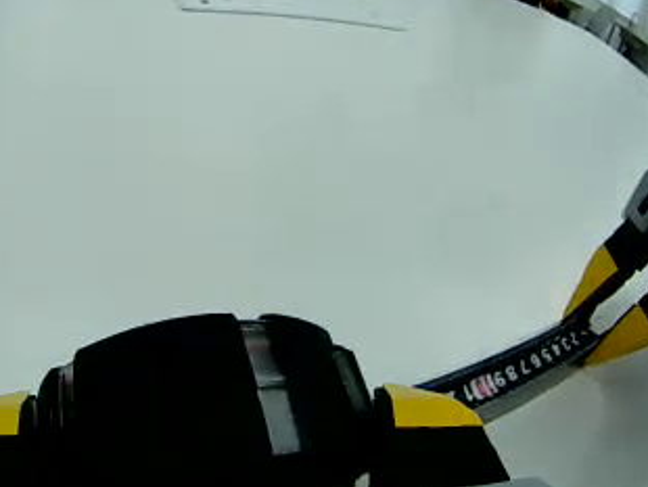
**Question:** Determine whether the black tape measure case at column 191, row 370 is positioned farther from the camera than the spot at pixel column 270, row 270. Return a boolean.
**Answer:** false

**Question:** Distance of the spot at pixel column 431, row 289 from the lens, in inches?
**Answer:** The camera is 9.2 inches from the spot at pixel column 431, row 289.

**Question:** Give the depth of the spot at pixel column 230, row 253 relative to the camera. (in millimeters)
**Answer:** I'd estimate 211 millimeters.

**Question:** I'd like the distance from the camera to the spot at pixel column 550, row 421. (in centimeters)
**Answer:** 19.5 centimeters from the camera.

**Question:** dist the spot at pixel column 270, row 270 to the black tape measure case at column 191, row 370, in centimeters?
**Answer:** Straight line: 13.3 centimeters.

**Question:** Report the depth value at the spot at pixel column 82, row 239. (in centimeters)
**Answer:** Close to 18.8 centimeters.

